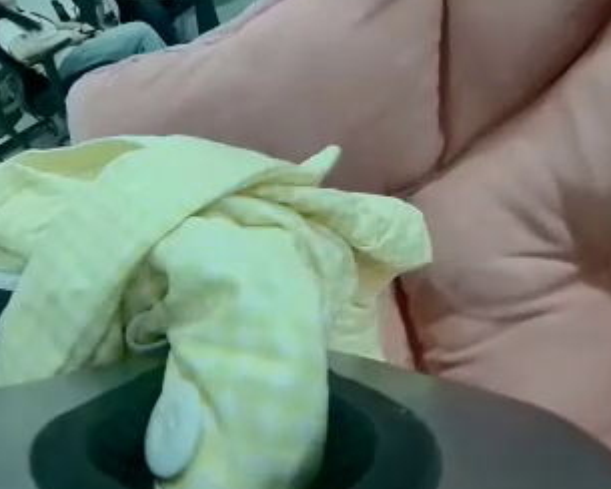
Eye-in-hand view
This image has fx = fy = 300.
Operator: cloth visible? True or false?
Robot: True.
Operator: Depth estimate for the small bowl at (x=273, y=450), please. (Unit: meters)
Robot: Not in the image.
